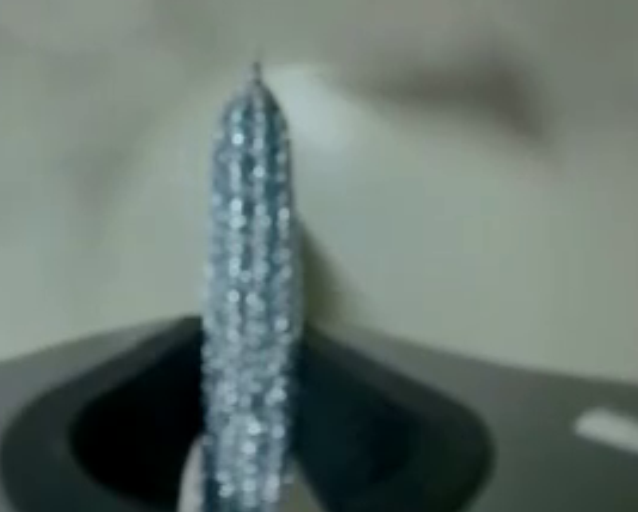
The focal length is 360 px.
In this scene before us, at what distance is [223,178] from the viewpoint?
0.091m

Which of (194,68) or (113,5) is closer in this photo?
(113,5)

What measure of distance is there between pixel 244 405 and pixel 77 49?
0.537ft

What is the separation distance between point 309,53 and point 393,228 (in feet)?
0.299

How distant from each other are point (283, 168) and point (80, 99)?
12.4cm

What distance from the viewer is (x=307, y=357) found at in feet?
0.312

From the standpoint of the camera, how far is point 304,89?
163 millimetres

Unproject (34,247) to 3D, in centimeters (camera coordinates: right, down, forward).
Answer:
(-13.2, 0.4, 14.0)

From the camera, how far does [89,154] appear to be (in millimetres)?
152

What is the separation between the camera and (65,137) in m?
0.141

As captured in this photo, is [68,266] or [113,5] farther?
[68,266]

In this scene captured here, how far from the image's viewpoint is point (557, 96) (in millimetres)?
121

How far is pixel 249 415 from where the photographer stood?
88 mm

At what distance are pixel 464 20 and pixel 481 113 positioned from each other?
39 millimetres

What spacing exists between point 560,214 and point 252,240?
127 mm

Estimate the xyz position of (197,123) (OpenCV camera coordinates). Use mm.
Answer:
(-62, -67, 169)

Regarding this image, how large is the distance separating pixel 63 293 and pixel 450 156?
0.187 m

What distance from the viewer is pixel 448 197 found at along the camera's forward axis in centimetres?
15.3

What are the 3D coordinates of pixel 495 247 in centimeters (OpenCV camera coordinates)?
(7.3, -0.1, 15.0)

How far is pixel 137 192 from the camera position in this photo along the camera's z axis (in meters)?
0.170

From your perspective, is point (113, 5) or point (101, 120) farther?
point (101, 120)
